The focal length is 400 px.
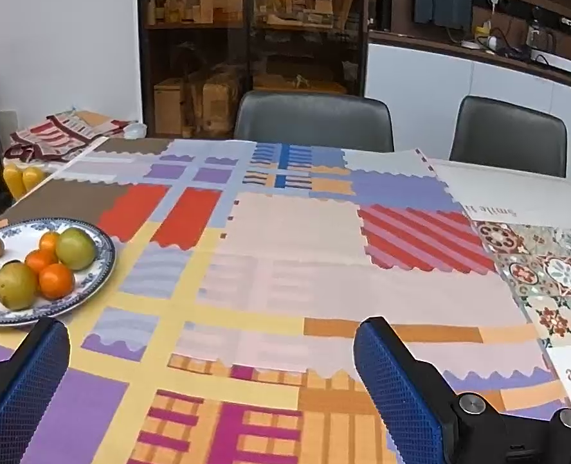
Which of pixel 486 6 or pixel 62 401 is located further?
pixel 486 6

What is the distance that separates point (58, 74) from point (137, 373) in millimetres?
1895

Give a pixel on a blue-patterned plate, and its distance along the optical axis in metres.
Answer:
(97, 274), 0.396 metres

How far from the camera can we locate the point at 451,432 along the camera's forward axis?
71 millimetres

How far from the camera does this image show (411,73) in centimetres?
123.4

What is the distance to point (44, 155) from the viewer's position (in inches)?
50.94

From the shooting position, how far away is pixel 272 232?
20.88 inches

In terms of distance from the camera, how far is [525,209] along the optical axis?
2.209 ft

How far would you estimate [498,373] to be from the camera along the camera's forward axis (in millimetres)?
335

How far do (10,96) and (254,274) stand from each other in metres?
2.04

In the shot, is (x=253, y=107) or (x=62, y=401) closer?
(x=62, y=401)

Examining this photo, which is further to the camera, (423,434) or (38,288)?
(38,288)

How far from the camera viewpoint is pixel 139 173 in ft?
2.19

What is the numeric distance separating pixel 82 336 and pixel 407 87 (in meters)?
1.26

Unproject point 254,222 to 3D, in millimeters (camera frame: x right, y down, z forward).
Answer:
(-42, -13, 550)

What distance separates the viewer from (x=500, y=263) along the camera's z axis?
505 millimetres

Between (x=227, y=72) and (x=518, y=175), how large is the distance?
1168 mm

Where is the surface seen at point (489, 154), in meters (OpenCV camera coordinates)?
(0.573, -0.200, 0.980)
